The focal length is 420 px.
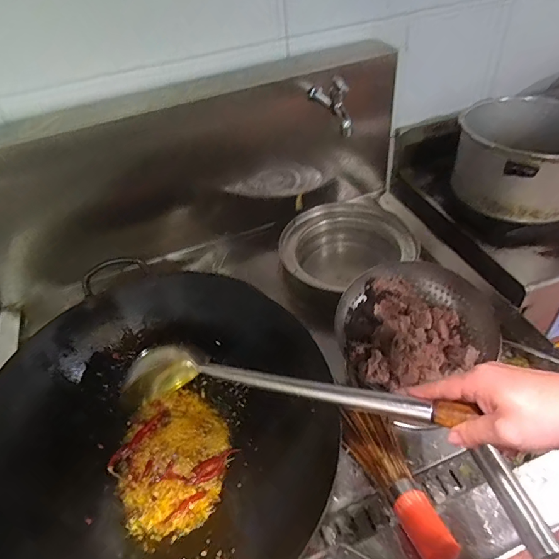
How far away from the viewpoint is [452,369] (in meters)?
0.73

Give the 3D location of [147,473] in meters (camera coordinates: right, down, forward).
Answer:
(-0.183, 0.269, 0.587)

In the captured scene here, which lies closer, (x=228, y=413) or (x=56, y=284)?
(x=228, y=413)

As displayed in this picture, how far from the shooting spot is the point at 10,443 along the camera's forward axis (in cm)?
52.7

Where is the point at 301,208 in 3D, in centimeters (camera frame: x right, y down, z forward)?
(5.7, -18.8, 111.4)

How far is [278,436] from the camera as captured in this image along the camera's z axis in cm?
59.1

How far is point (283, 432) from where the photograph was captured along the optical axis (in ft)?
1.93

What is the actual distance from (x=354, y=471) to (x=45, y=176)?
80.6 cm

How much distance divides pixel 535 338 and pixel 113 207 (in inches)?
35.79

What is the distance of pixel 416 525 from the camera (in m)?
0.54

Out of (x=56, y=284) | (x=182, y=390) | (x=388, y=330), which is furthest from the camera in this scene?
(x=56, y=284)

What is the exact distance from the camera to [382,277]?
0.86m

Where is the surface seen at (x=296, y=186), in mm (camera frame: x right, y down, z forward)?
(45, -243, 1106)

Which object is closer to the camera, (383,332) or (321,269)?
(383,332)

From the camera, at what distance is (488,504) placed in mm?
602

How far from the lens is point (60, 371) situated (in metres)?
0.61

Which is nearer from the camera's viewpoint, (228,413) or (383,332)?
(228,413)

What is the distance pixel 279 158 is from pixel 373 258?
341 millimetres

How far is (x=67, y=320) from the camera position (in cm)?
62.1

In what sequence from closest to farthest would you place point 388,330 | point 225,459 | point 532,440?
point 532,440 → point 225,459 → point 388,330

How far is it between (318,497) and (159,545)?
8.37 inches

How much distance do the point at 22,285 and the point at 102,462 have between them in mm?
556

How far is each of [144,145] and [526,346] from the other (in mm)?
870
